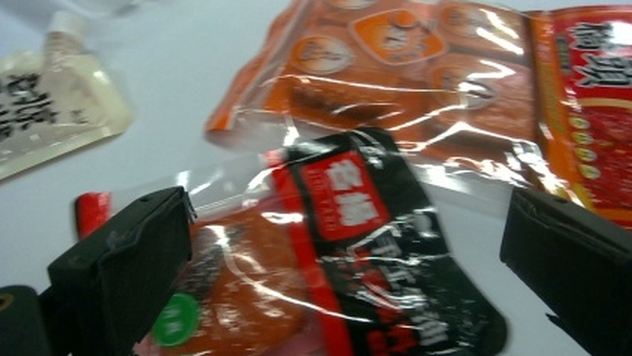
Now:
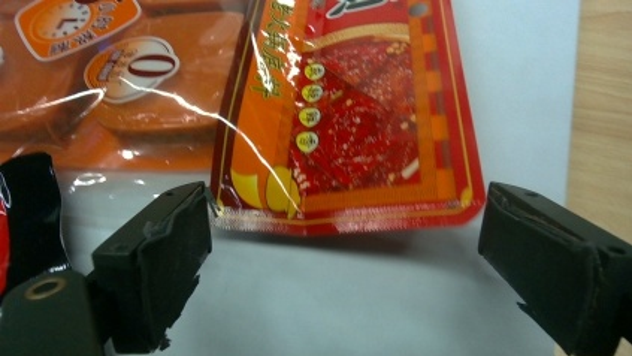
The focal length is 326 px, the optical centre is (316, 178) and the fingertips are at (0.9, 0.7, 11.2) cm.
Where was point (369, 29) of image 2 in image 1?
[621, 102]
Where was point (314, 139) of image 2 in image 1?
[593, 171]
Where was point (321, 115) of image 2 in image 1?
[597, 155]
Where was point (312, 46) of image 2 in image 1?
[574, 104]
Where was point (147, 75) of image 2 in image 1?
[478, 95]
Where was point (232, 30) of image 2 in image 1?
[522, 78]
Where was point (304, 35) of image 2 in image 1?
[561, 93]
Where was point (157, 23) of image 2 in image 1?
[461, 58]
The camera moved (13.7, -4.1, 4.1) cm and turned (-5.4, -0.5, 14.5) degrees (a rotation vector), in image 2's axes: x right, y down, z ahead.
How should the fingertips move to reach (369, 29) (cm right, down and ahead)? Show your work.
Same point in image 1: (621, 102)
Lens distortion: small
Corrected for the turn = (621, 102) rotated by (5.4, 0.5, -14.5) degrees = (604, -11)
Parallax in x = 604 − 369 = 235 px
Pixels from centre = 604 − 316 = 288 px
Depth = (focal length × move right − pixels from centre × move ahead) / parallax = (326 × 13.7 − 288 × 4.1) / 235 = (4466.2 − 1180.8) / 235 = 3285.4 / 235 = 14.0 cm
Right of the camera = (x − centre x) × depth / focal length = (369 − 316) × 14.0 / 326 = 2.3 cm
Down from the camera = (y − centre y) × depth / focal length = (29 − 178) × 14.0 / 326 = -6.4 cm
Offset = (right, down, depth) − fingertips = (2.3, -6.4, 14.0) − (0.9, 0.7, 11.2) = (1.4, -7.1, 2.8) cm
If I closed now, would that point be between the fingertips? no
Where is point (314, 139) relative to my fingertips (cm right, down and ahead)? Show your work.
Same point in image 1: (593, 171)
Lens distortion: small
Corrected for the turn = (593, 171) rotated by (5.4, 0.5, -14.5) degrees = (588, 69)
Parallax in x = 588 − 314 = 274 px
Pixels from centre = 588 − 316 = 272 px
Depth = (focal length × move right − pixels from centre × move ahead) / parallax = (326 × 13.7 − 272 × 4.1) / 274 = (4466.2 − 1115.2) / 274 = 3351 / 274 = 12.2 cm
Right of the camera = (x − centre x) × depth / focal length = (314 − 316) × 12.2 / 326 = -0.1 cm
Down from the camera = (y − centre y) × depth / focal length = (139 − 178) × 12.2 / 326 = -1.5 cm
Offset = (right, down, depth) − fingertips = (-0.1, -1.5, 12.2) − (0.9, 0.7, 11.2) = (-1.0, -2.2, 1.0) cm
If I closed now, would that point be between the fingertips? no
